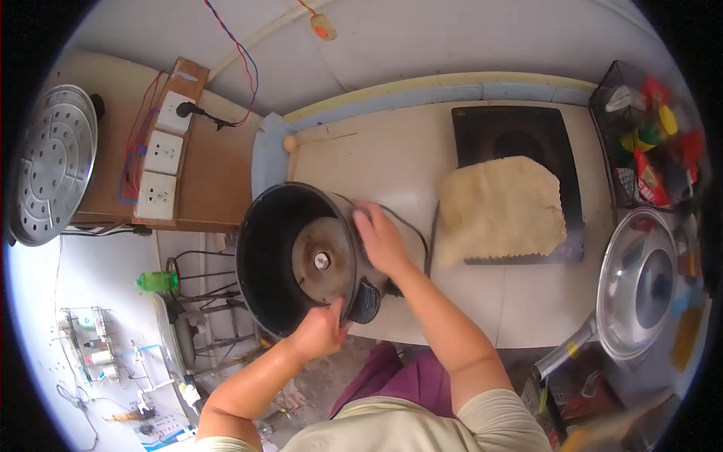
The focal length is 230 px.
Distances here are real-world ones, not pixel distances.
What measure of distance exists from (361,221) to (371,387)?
0.431 m

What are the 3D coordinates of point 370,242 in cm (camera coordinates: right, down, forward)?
(0.7, 0.5, 33.1)

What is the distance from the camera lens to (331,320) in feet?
1.052

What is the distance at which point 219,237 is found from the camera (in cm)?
126.4

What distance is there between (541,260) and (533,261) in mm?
22

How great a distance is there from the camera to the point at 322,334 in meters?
0.313

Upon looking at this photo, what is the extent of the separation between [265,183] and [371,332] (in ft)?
1.624

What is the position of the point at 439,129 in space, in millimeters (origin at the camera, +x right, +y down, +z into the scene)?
(186, -271, 511)

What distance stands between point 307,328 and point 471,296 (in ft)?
1.228

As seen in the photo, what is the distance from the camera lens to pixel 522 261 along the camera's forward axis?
38.2 centimetres

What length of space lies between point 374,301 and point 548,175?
389mm

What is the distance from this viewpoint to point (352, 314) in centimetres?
33.9

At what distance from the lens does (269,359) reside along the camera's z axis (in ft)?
0.962

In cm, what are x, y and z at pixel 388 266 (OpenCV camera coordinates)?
(3.4, 4.0, 33.1)

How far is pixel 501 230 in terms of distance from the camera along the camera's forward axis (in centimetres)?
37.0

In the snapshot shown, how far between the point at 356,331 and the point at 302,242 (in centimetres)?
26.1

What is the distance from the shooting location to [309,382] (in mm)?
1474

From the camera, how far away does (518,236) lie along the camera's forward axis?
14.23 inches
